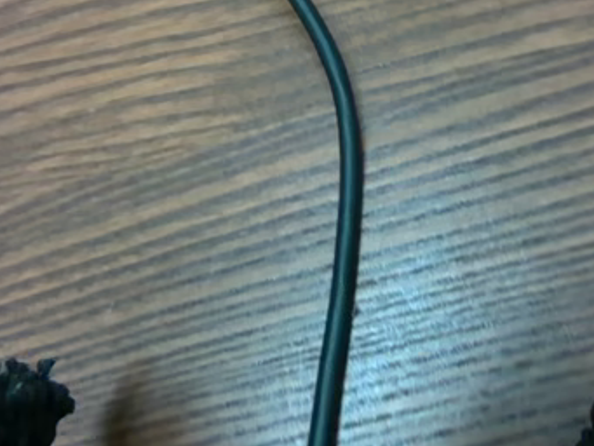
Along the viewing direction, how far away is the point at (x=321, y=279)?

Roughly 11.8 centimeters.

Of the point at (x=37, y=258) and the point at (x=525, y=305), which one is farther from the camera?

My answer is the point at (x=37, y=258).

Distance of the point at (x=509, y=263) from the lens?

10.9 centimeters, roughly.

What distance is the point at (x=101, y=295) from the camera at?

Maybe 13.0 centimeters.

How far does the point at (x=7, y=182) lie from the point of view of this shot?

That's 14.8 centimeters.

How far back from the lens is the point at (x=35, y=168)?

Close to 14.7 centimeters.

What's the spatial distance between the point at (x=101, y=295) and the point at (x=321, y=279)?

My estimate is 5.0 centimeters.

